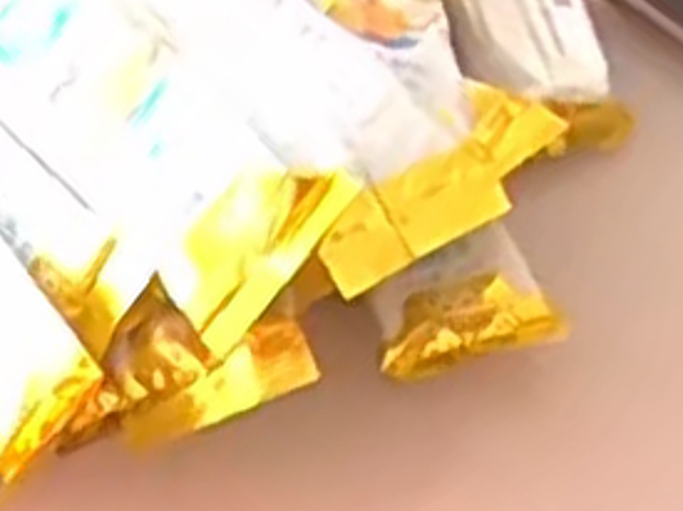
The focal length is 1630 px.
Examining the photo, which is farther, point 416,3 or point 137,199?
point 416,3

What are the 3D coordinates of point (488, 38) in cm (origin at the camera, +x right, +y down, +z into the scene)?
(4.0, -5.9, 44.3)

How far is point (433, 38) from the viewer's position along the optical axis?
403 mm

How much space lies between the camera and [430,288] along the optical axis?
1.268 feet

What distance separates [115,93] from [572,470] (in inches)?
5.78

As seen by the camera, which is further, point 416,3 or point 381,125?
point 416,3

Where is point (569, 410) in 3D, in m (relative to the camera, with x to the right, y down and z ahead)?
(0.057, 0.039, 0.411)

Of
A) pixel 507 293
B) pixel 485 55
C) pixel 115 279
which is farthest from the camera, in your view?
pixel 485 55

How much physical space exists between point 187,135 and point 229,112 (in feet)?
0.03

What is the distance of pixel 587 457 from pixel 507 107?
0.293 feet

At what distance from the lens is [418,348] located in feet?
1.25

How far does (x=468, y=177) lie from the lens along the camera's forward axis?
0.35 meters

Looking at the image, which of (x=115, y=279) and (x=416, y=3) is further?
(x=416, y=3)

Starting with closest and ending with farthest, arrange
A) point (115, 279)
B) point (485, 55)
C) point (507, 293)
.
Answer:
point (115, 279) → point (507, 293) → point (485, 55)

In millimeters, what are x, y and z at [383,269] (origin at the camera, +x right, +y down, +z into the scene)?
(9, 3, 341)

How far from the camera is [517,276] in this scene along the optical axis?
388 mm

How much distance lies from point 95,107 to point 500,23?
0.438 ft

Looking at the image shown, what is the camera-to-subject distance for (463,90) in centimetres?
39.2

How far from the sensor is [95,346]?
350 mm

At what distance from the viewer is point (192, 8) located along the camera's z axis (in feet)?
1.26

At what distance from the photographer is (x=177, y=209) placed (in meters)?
0.34

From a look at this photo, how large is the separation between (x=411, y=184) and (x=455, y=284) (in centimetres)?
4.8
